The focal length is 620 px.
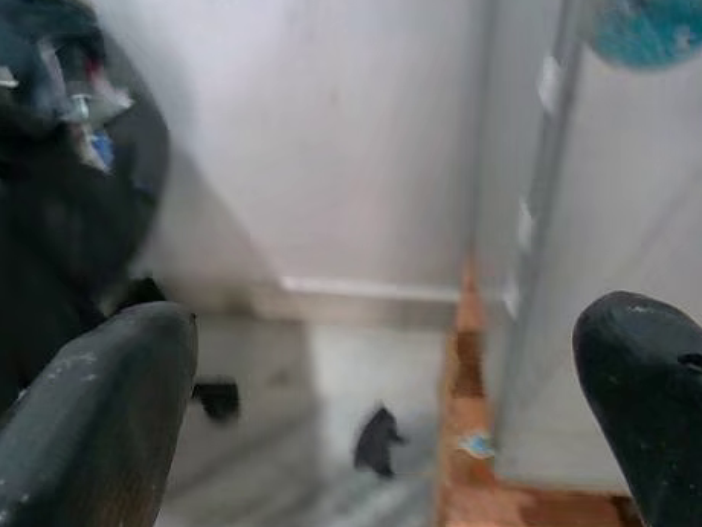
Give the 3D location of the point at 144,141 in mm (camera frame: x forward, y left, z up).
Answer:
(887, 291, 171)

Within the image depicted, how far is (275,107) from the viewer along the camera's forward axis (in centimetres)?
99.6

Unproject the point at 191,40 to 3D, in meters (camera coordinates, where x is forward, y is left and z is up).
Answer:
(0.959, 0.241, 0.335)

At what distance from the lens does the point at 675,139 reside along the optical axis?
1.400 ft

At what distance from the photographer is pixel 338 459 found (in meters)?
1.009

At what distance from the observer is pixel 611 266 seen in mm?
493

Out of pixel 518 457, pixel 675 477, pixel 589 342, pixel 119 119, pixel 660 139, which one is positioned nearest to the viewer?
pixel 675 477

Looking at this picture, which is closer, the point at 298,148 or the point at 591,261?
the point at 591,261

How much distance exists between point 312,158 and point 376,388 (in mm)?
418

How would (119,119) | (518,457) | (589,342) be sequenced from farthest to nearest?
(119,119), (518,457), (589,342)

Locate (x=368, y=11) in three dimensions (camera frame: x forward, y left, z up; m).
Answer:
(0.896, -0.025, 0.353)

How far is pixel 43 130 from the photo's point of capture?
666 millimetres

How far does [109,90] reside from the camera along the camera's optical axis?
0.913 m

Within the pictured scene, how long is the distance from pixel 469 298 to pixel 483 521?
34.1cm

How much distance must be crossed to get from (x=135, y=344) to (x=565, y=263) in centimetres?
46.4

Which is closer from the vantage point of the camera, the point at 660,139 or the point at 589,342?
the point at 589,342

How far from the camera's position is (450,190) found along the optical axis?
1.024 m

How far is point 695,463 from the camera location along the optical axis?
7.0 centimetres

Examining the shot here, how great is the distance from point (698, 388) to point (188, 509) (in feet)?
3.262

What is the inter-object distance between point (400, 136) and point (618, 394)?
92.6 cm

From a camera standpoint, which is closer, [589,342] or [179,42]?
[589,342]

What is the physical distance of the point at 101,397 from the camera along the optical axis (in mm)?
67

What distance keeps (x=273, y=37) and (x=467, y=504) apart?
2.328 ft
